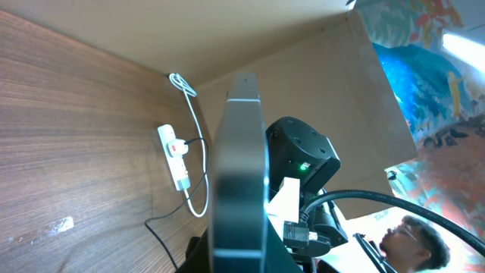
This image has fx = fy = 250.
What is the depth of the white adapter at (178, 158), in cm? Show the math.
Actual span ~ 20.3 cm
Edges: (168, 124), (188, 187)
Apparent span = sqrt((188 - 168)**2 + (187 - 124)**2) = 66 px
Distance from the camera = focal length * actual span / apparent span = 250 * 20.3 / 66 = 76.9 cm
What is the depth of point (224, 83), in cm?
113.4
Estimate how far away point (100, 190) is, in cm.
47.4
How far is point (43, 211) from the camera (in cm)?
36.6
